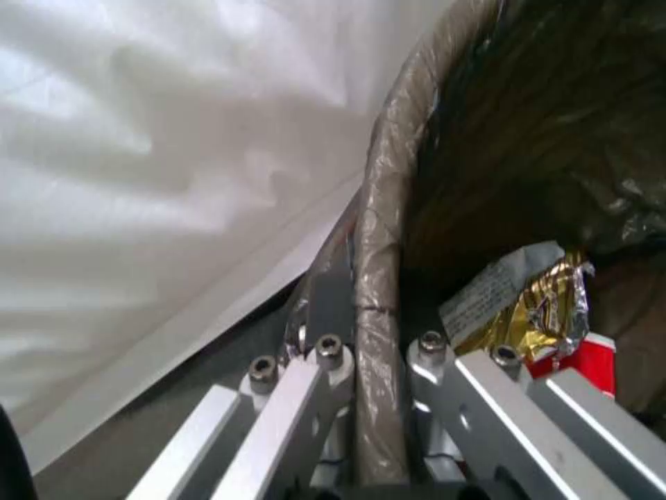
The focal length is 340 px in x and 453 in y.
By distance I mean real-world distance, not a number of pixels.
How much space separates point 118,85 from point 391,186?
0.547ft

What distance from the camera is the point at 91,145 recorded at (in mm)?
193

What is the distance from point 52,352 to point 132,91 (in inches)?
5.72

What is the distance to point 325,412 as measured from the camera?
9.1cm

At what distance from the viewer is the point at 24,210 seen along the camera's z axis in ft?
0.620

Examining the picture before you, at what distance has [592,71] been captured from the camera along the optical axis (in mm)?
163

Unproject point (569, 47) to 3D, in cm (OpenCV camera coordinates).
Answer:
(10.5, -6.8, 14.8)

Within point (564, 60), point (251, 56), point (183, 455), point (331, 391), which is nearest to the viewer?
point (183, 455)

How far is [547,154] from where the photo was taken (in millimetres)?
194

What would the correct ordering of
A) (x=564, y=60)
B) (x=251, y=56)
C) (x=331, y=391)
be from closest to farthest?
(x=331, y=391)
(x=564, y=60)
(x=251, y=56)

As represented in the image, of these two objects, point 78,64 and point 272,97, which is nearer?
point 78,64

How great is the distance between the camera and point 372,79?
0.803 feet

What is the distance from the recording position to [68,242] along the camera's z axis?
20.6cm

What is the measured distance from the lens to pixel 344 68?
0.769 ft

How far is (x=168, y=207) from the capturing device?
0.740 feet

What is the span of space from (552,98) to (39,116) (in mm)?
264

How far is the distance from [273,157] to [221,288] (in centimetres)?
9.2

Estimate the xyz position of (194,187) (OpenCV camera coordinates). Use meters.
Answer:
(-0.091, -0.033, 0.227)

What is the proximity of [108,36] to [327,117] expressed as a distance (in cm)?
13.4

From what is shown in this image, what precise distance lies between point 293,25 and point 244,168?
3.01 inches

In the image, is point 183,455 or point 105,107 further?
point 105,107

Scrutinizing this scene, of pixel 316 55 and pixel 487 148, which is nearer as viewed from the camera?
pixel 487 148

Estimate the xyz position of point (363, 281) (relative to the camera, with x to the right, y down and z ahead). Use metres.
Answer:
(0.010, 0.007, 0.106)
